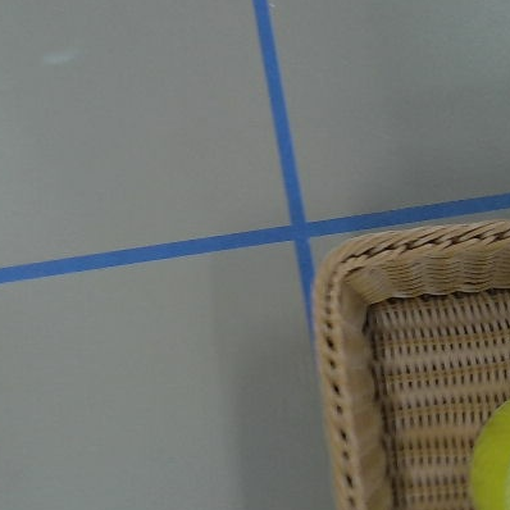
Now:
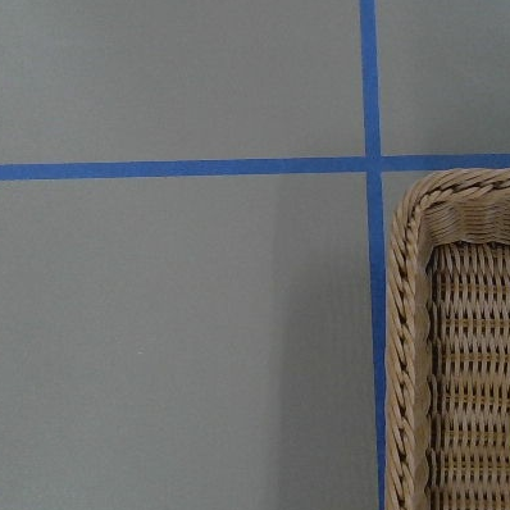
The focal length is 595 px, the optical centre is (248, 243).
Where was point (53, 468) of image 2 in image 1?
out of view
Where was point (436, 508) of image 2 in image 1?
out of view
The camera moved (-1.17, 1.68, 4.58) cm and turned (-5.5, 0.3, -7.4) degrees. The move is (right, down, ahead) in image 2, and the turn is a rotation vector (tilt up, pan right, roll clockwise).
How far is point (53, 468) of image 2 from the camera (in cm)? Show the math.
Same point in image 1: out of view, so can't triangulate
Estimated depth ~ 36.1 cm
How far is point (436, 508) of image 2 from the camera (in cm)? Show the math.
Same point in image 1: out of view, so can't triangulate
Estimated depth ~ 34.1 cm
